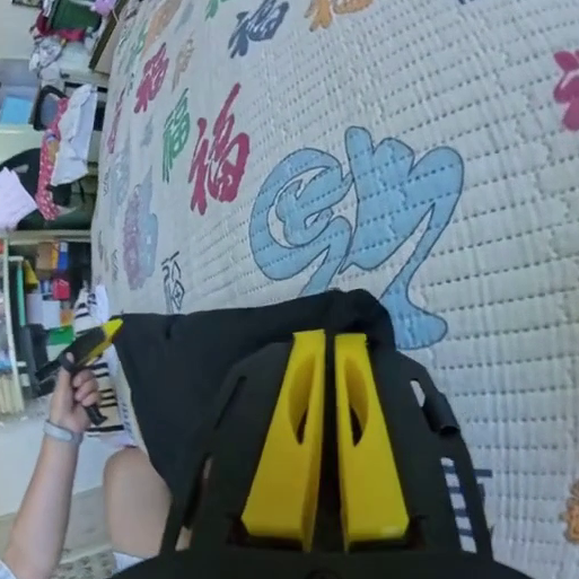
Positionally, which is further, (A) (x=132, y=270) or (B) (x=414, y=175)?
(A) (x=132, y=270)

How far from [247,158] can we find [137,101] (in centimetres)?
56.6

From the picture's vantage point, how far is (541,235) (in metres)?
0.125

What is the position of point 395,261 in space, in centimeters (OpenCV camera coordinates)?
(6.4, -1.9, 18.7)

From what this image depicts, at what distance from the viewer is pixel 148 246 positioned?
51.9 cm

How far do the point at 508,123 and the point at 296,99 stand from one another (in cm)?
17.3

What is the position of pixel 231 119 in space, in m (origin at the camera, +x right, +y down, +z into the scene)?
(-0.065, -0.185, 0.322)

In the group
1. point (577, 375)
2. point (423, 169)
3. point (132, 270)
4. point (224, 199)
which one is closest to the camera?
point (577, 375)

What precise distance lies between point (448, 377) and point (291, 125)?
0.228 meters

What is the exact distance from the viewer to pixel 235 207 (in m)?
0.313

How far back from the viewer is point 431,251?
0.170 metres

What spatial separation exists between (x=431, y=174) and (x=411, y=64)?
0.268 ft

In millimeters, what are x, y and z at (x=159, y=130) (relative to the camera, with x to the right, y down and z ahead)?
(-225, -279, 499)

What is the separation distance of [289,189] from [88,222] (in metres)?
2.901

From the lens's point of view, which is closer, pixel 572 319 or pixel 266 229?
pixel 572 319

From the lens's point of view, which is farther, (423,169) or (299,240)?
(299,240)

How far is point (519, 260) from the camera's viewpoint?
13.4cm

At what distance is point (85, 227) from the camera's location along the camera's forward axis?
8.141 feet

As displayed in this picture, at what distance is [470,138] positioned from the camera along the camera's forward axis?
15.1 cm

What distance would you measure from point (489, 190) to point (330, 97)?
14.3cm

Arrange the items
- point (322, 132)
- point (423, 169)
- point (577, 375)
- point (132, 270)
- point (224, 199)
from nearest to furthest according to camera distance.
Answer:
point (577, 375), point (423, 169), point (322, 132), point (224, 199), point (132, 270)

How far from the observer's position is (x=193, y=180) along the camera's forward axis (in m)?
0.386

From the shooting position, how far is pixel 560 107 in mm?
112
